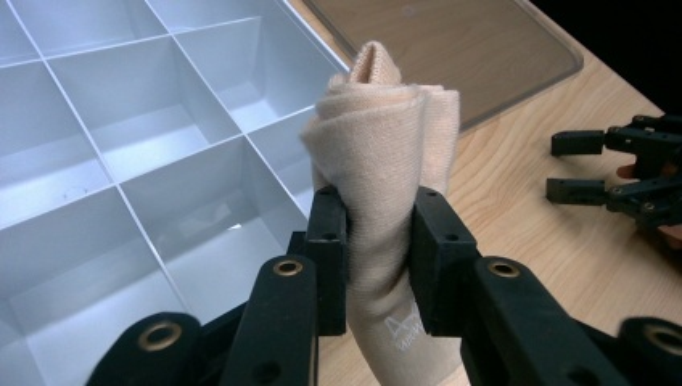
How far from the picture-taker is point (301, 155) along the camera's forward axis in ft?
0.775

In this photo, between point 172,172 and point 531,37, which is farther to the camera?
point 531,37

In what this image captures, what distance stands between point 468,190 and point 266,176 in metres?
0.172

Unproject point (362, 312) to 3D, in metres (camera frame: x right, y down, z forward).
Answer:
(0.006, 0.032, 0.094)

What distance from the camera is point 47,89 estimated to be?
176 millimetres

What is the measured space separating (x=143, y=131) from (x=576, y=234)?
336 millimetres

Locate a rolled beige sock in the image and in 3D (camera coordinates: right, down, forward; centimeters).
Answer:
[386,153], at (1.0, -0.9, 8.0)

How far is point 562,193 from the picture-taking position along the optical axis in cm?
27.7

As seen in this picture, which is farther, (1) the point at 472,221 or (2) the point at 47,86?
(1) the point at 472,221

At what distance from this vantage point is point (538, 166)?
1.037 ft

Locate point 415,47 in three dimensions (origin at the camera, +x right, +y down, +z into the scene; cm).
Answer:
(7.5, -14.8, 35.3)

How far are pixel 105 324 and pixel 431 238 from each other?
17.0cm

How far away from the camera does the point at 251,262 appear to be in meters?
0.200

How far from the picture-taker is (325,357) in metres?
0.189

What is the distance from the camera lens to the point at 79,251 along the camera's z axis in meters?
0.166

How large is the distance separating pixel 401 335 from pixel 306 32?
0.560ft

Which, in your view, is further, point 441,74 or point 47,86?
point 441,74

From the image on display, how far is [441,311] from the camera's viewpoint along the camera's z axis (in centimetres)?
7.6
